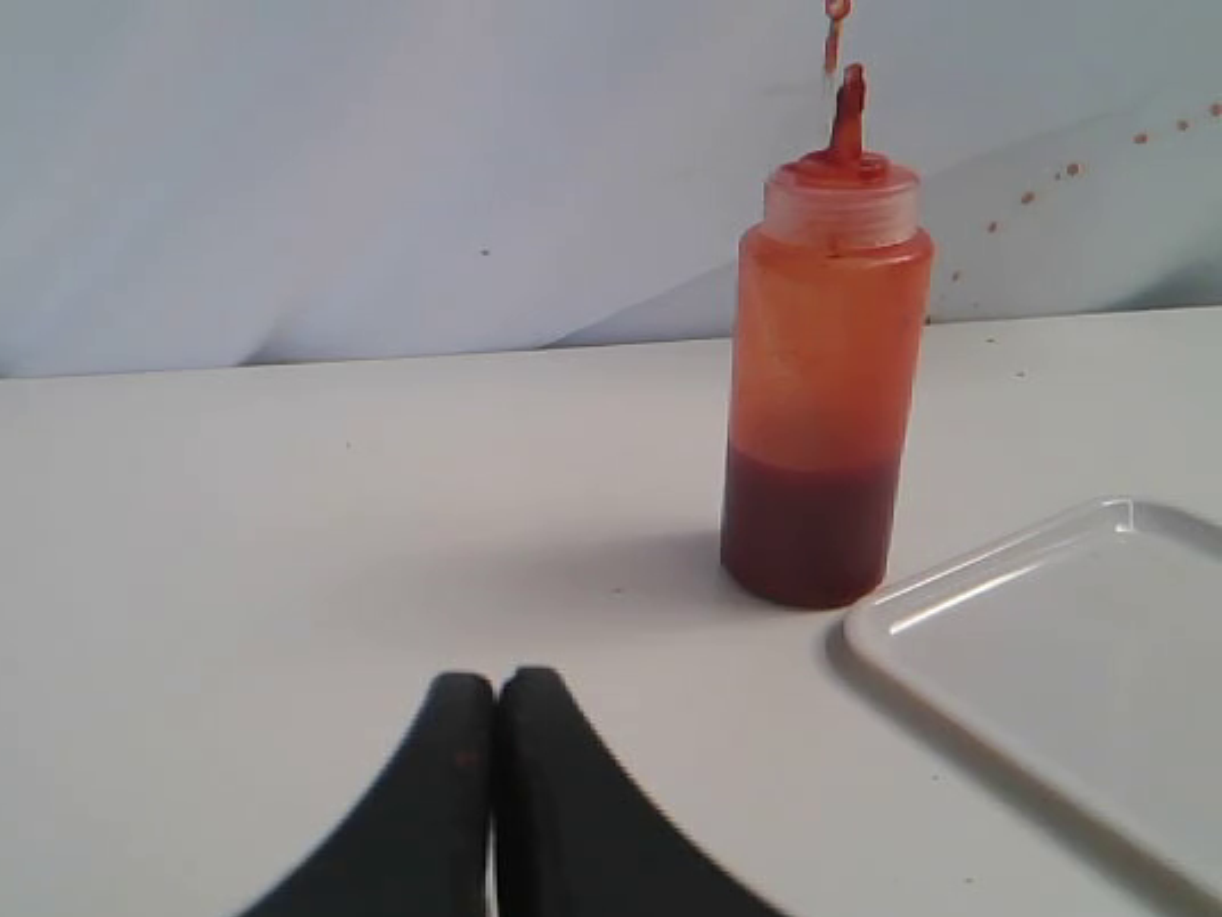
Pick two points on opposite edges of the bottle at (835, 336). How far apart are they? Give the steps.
Physical span ≈ 6.6 cm
Edges: (736, 330), (920, 342)
Span in pixels = √((920 − 736)² + (342 − 330)²) = 184 px
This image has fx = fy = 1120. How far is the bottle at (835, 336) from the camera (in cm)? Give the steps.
Distance from the camera = focal length × physical span / span in pixels = 1120 × 6.6 / 184 = 40.2 cm
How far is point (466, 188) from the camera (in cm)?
64.8
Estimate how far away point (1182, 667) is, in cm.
41.6
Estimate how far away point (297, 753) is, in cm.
39.5
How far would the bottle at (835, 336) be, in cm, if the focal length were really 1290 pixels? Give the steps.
Distance from the camera = focal length × physical span / span in pixels = 1290 × 6.6 / 184 = 46.3 cm
